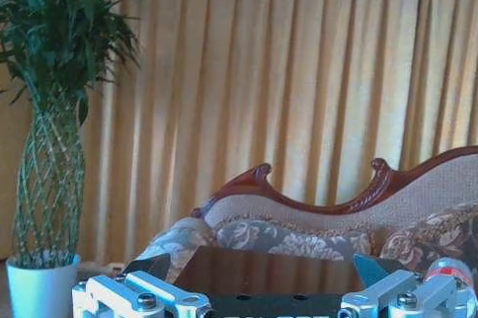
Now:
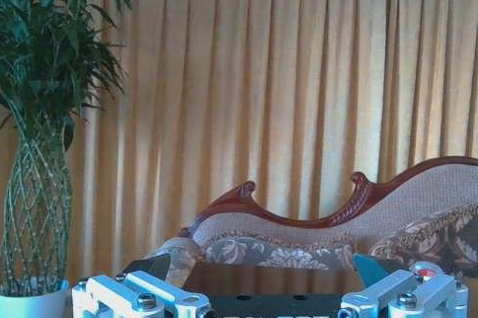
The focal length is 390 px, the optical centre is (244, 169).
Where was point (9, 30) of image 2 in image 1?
out of view
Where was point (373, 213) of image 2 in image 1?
[393, 202]
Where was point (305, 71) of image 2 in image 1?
[329, 51]
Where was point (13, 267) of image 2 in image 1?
[25, 239]
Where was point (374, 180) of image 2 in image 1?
[396, 167]
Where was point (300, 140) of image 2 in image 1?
[320, 123]
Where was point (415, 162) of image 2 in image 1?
[440, 150]
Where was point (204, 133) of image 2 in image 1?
[222, 113]
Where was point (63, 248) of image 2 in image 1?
[75, 223]
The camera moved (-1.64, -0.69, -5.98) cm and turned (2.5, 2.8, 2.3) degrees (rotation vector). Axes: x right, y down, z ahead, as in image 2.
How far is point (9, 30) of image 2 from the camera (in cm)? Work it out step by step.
In image 1: out of view, so can't triangulate
Depth by eye ≈ 168.5 cm
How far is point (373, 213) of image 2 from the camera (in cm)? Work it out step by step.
In image 1: (393, 202)
Lens distortion: small
With the camera's turn undone = (393, 202) rotated by (-2.5, -2.8, -2.3) degrees = (374, 213)
Shift in x = 374 − 373 = 1 px, too small to triangulate
Depth by eye ≈ 196.6 cm
